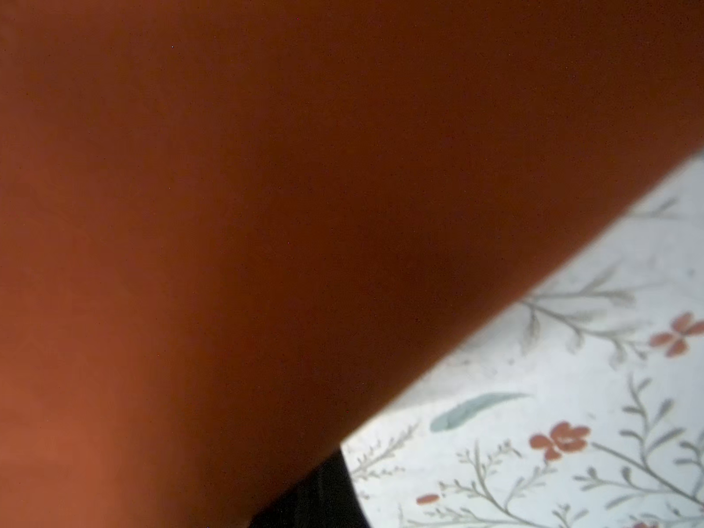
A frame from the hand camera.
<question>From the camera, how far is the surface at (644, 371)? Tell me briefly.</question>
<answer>Around 107 mm.</answer>
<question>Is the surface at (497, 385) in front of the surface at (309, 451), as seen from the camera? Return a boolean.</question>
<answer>False</answer>
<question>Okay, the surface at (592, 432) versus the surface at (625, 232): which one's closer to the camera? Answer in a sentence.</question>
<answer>The surface at (625, 232) is nearer the lens.</answer>
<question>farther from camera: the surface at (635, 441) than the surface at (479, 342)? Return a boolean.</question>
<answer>True</answer>
